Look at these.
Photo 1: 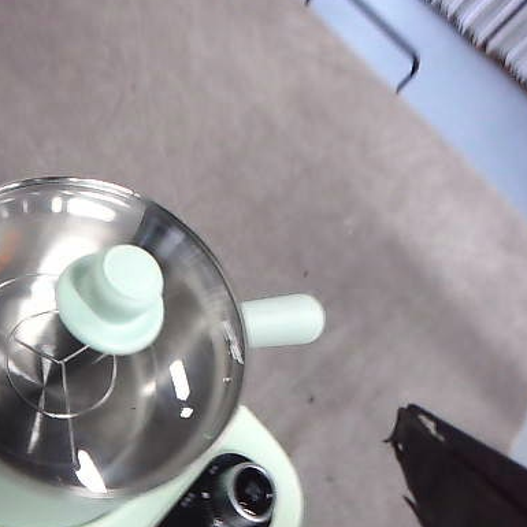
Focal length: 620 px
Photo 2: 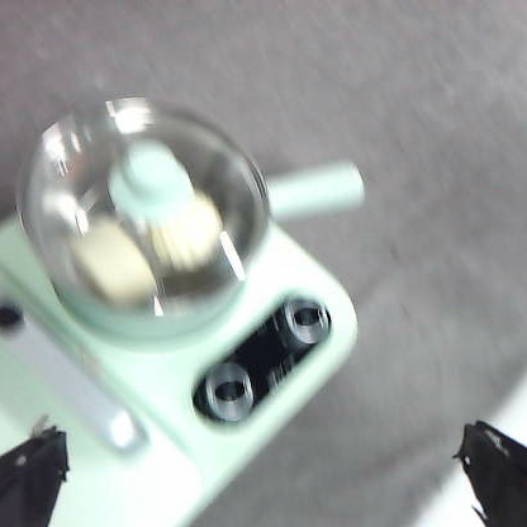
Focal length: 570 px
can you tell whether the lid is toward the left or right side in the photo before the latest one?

left

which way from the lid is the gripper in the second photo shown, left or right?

right

